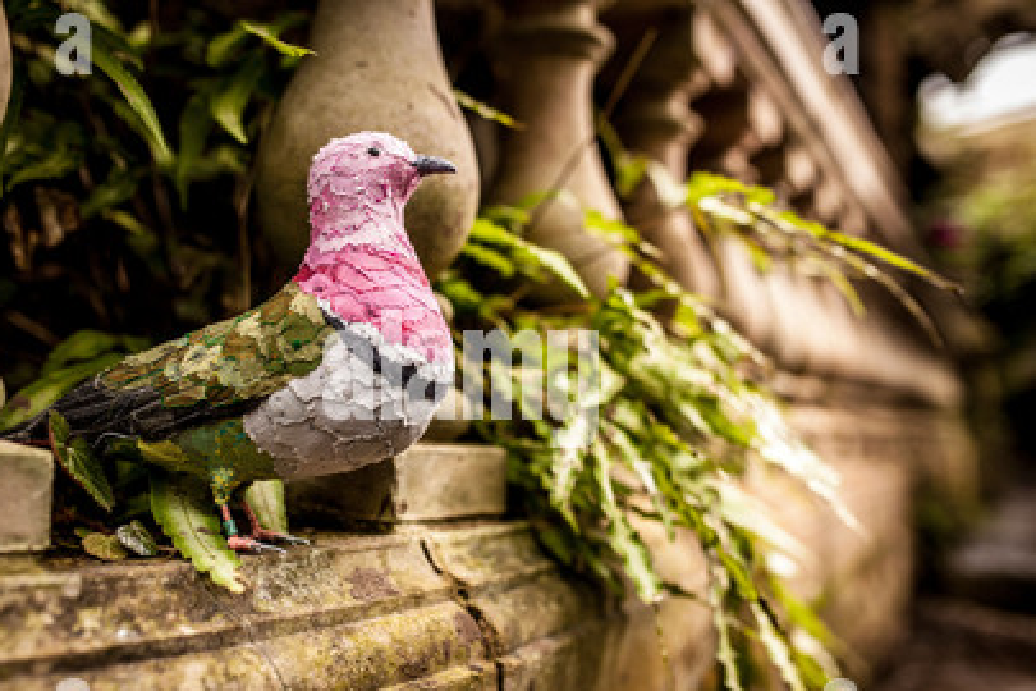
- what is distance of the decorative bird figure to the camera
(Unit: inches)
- About 22.5 in from the camera.
